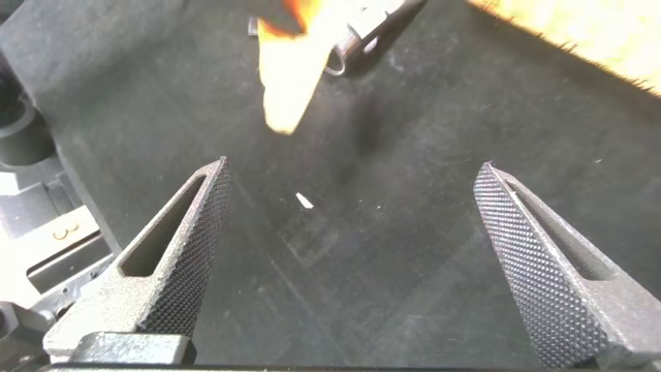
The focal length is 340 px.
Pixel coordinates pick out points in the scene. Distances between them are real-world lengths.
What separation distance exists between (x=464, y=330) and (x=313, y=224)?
0.519 ft

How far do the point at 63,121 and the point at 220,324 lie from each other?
0.396m

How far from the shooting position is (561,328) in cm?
8.4

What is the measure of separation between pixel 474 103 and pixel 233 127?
0.852 feet

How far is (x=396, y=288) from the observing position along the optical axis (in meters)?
0.289

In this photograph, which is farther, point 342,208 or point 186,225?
point 342,208

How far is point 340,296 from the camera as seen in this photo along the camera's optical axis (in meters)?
0.302

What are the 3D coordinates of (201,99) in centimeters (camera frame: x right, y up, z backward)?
(-15.8, 11.2, -41.9)

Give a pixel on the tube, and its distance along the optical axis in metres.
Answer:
(373, 25), 0.339 metres

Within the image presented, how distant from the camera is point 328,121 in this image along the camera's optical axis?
357 mm

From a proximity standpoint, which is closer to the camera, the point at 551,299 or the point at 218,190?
the point at 551,299

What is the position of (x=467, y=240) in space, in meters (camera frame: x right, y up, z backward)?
(0.118, -0.043, -0.284)

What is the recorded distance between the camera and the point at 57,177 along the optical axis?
505mm

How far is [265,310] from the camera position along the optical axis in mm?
318

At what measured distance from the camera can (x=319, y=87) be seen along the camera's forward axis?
37.4 cm

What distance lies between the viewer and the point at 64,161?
0.464 meters

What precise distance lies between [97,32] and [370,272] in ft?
1.839

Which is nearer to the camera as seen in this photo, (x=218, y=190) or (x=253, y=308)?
(x=218, y=190)
